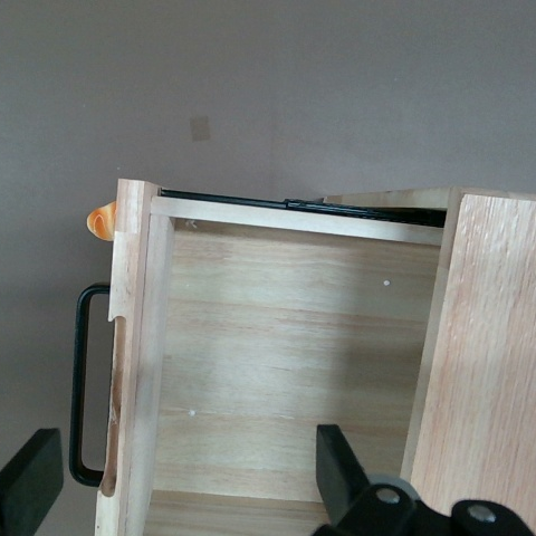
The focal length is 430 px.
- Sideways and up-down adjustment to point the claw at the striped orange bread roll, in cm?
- 13.7 cm to the left, 5.3 cm up
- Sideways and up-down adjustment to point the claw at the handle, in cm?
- 9.3 cm to the left, 14.4 cm down
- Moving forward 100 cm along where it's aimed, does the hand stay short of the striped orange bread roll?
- nope
